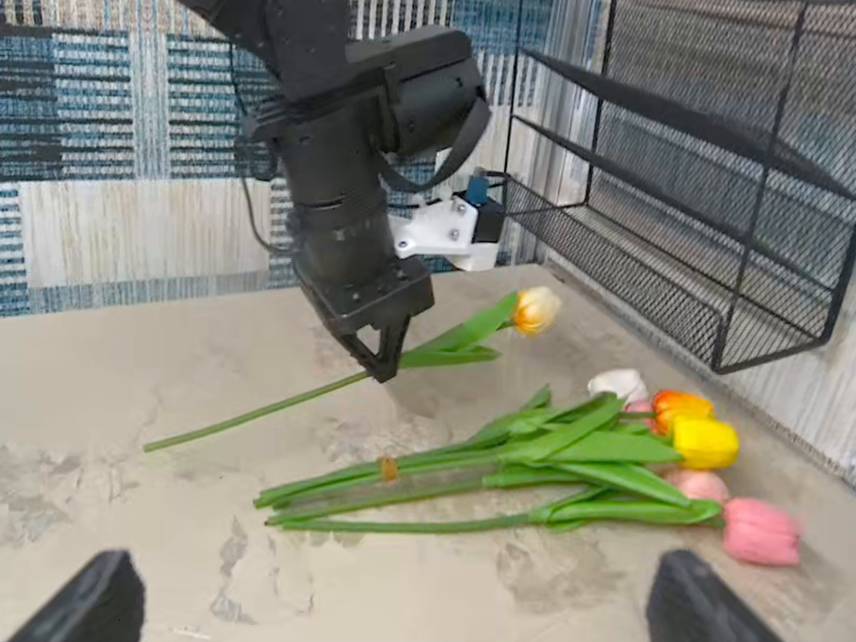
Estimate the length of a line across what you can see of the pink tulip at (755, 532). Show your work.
Actual span ≈ 4.5 cm
Opposite edges: (724, 532), (799, 532)
Apparent span = 799 − 724 = 75 px
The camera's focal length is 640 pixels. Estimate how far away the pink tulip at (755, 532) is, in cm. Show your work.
Distance = focal length × actual span ÷ apparent span = 640 × 4.5 ÷ 75 = 38.4 cm
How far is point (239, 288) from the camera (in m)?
0.77
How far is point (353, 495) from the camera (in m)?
0.44
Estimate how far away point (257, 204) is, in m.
0.74
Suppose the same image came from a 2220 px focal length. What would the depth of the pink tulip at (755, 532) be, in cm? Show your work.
Distance = focal length × actual span ÷ apparent span = 2220 × 4.5 ÷ 75 = 133.2 cm
